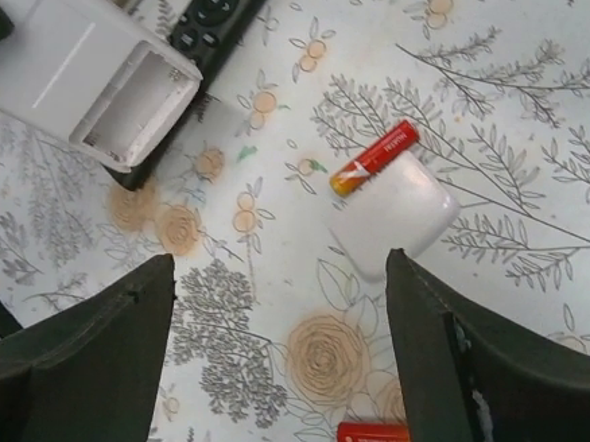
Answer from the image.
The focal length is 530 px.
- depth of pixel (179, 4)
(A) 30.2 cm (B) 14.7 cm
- A
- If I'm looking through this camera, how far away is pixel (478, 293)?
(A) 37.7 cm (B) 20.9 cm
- B
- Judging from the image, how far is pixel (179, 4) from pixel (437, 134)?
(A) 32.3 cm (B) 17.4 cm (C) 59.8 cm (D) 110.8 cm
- B
